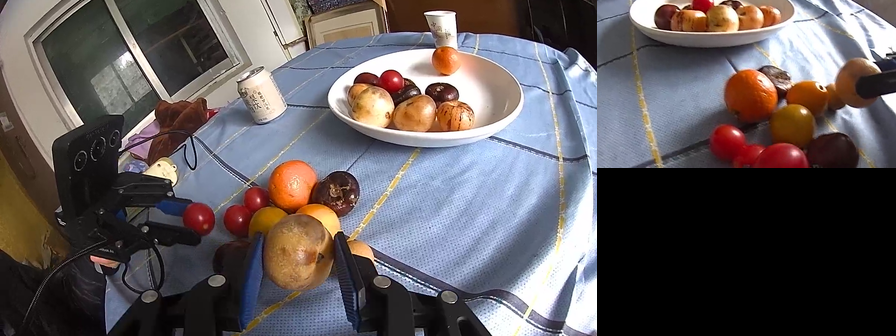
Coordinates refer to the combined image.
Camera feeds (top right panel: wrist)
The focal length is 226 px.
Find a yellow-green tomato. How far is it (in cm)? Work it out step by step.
Position in the image: (792, 125)
Edge pixels: (769, 120), (815, 129)
Size in the image = √((815 - 769)² + (129 - 120)²) = 47 px
True size ≈ 3.7 cm
Distance = focal length · true size / size in the image = 226 · 3.7 / 47 = 17.8 cm
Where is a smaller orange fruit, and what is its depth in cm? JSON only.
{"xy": [806, 97], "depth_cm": 19.2}
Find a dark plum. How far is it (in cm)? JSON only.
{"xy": [832, 157], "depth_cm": 14.7}
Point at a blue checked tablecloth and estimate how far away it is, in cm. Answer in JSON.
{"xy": [599, 154], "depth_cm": 14.3}
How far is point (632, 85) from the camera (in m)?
0.199
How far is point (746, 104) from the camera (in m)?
0.174
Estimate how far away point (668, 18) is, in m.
0.245
